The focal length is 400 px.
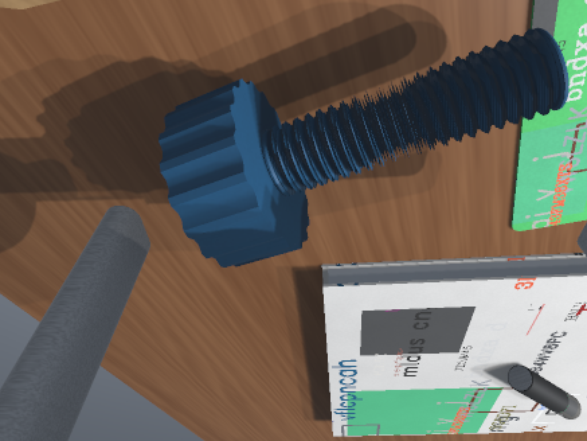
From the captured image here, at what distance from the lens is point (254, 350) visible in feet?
0.608

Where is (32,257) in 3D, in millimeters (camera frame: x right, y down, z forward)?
(-91, 12, 141)

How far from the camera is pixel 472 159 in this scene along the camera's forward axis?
0.107m

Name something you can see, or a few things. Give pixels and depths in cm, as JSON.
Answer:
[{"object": "bolt", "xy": [259, 168], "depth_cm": 7.5}, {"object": "battery", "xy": [543, 391], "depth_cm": 16.8}, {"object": "book", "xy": [485, 326], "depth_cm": 15.0}]

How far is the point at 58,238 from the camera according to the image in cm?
13.4

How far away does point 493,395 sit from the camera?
0.636ft

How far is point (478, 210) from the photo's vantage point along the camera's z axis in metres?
0.121

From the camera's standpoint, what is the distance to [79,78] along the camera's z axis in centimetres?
9.3

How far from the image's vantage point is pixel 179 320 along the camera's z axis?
0.553 feet

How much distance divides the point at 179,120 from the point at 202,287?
8.8 centimetres

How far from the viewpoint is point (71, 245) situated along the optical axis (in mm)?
136

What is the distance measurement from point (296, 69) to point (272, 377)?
161mm

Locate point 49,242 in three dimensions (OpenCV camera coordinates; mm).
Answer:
(-82, 7, 135)
